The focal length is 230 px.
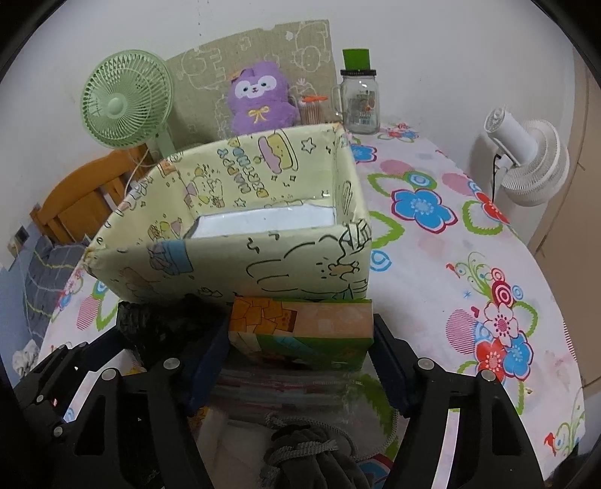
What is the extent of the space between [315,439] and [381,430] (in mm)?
50

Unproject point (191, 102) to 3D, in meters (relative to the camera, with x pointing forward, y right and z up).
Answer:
(0.455, -0.280, 0.402)

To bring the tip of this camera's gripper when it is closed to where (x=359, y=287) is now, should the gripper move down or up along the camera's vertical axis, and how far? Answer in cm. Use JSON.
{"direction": "up", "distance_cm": 2.1}

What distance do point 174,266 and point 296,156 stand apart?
0.15 m

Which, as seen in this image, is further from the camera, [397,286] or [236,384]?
[397,286]

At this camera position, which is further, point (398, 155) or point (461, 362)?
point (398, 155)

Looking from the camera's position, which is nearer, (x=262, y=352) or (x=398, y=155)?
(x=262, y=352)

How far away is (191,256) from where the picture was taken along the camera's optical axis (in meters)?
0.10

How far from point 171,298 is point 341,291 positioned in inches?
4.17

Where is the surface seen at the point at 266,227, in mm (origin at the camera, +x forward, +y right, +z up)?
(236, -33, 31)

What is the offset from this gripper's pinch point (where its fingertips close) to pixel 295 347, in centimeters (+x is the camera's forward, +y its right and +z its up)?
(-2.5, -0.3, -0.6)

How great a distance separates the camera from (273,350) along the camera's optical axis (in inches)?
4.32

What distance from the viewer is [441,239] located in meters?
0.20

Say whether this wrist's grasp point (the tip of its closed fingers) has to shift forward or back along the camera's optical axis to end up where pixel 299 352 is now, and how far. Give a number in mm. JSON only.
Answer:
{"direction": "back", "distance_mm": 22}

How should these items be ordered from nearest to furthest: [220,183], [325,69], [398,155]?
[220,183], [398,155], [325,69]

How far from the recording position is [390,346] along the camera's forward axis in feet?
0.28

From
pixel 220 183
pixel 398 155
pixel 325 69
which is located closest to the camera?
pixel 220 183

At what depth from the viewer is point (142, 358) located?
0.11 m

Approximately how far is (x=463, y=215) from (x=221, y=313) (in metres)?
0.27

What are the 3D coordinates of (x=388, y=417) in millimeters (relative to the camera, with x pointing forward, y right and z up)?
(112, 56, -100)

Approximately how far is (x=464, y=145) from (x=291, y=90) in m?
0.54

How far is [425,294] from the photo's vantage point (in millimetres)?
165

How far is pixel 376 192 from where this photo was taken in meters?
0.27

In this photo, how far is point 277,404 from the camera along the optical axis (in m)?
0.11

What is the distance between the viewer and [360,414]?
0.12 meters

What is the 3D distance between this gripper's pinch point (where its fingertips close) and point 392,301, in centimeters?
8.1

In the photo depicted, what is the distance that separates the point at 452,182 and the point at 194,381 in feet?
1.16
